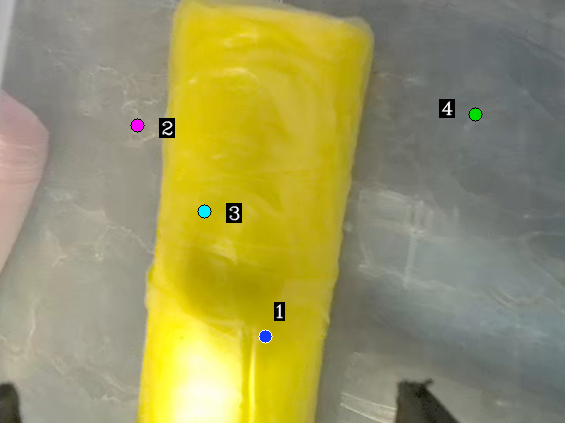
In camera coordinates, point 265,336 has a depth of 11.6 cm.
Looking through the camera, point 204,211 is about 11.4 cm away.
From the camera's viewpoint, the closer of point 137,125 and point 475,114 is point 475,114.
